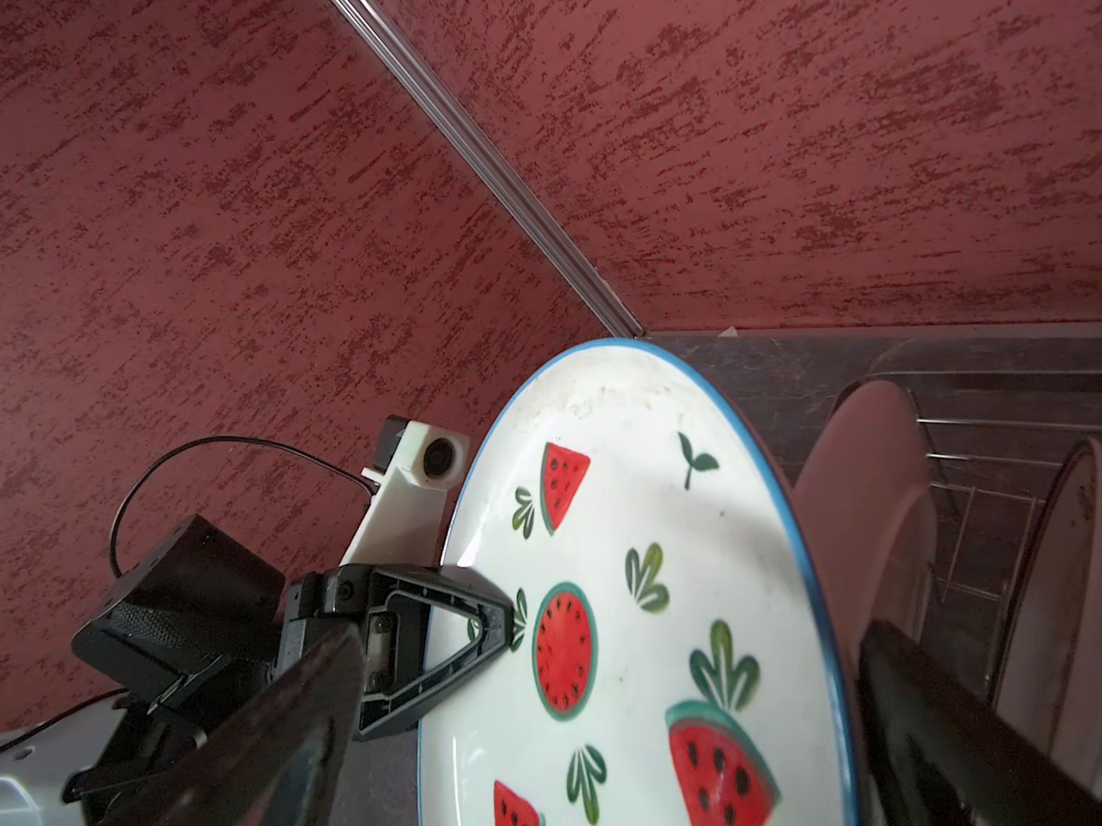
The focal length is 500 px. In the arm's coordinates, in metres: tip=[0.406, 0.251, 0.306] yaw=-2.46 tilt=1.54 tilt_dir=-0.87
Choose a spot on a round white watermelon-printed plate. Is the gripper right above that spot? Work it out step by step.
Round white watermelon-printed plate: at (663, 703)
Going straight down, the gripper lands at: (733, 767)
Error right in the picture: about -0.017 m
Error up in the picture: about 0.019 m
Picture right, in the arm's axes = (cos(yaw), sin(yaw)) = (cos(-2.46), sin(-2.46)) = (-0.777, -0.630)
Picture up, in the arm's axes = (-sin(yaw), cos(yaw)) = (0.630, -0.777)
Move = error right * picture right + error up * picture up = -0.017 * (-0.777, -0.630) + 0.019 * (0.630, -0.777) = (0.025, -0.004) m
Target = tip + move = (0.406, 0.251) + (0.025, -0.004) = (0.431, 0.247) m
Length of the move = sqrt(0.025^2 + (-0.004)^2) = 0.025 m
Lined up (within 0.02 m)? 0.025 >= 0.02, so no
